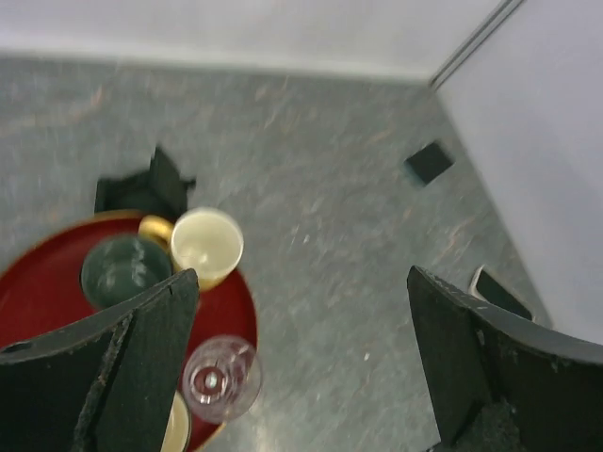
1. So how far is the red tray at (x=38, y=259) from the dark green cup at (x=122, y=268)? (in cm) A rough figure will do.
10 centimeters
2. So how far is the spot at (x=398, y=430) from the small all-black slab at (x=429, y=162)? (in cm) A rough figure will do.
53 centimeters
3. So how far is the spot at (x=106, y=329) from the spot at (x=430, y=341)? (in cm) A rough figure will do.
10 centimeters
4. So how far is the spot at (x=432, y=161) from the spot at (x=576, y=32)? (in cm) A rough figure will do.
35 centimeters
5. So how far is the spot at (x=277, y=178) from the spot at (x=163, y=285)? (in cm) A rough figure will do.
52 centimeters
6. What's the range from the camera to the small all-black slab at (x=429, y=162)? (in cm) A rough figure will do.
80 centimeters
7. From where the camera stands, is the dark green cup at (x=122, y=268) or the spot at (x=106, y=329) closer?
The spot at (x=106, y=329)
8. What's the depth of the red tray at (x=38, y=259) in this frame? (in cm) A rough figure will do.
43 centimeters
